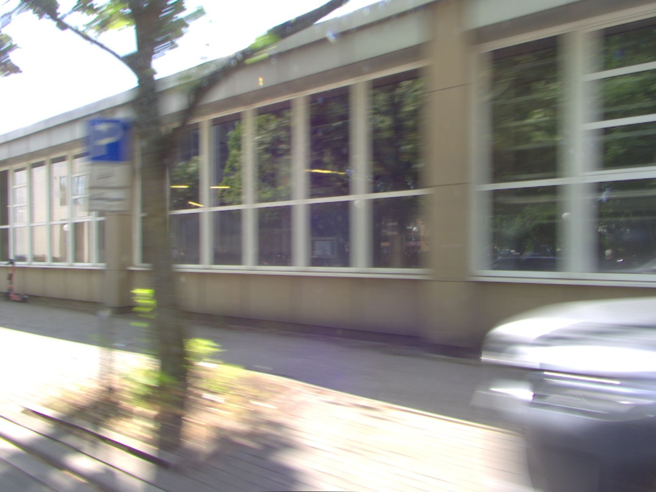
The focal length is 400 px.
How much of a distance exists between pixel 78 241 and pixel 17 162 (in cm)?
400

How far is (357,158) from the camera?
262 inches

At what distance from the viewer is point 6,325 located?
25.4ft

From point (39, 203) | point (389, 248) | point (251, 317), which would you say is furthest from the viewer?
point (39, 203)

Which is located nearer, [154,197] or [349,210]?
[154,197]

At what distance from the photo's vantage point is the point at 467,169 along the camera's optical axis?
5376mm

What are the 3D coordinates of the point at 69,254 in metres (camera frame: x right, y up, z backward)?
(-7.19, -0.24, -10.81)

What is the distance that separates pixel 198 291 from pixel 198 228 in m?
1.31

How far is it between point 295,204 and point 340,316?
2.09 m

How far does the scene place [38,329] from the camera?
737 cm

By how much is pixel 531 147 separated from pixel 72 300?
11348 millimetres

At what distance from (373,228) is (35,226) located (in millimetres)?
10925

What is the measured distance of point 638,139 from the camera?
5271 mm

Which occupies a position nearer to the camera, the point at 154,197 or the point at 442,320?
the point at 154,197

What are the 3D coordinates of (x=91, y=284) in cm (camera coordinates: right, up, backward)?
(-615, -97, -1015)

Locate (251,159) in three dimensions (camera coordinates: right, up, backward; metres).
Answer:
(-1.48, 1.60, -7.73)

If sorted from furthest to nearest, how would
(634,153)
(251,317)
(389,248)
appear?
(389,248)
(251,317)
(634,153)

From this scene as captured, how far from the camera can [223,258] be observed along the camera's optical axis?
970 cm

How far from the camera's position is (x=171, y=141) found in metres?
3.73

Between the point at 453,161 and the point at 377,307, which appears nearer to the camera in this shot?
the point at 453,161

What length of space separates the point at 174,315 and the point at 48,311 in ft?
25.9

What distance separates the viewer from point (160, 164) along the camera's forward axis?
147 inches

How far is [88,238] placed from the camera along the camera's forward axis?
10736mm
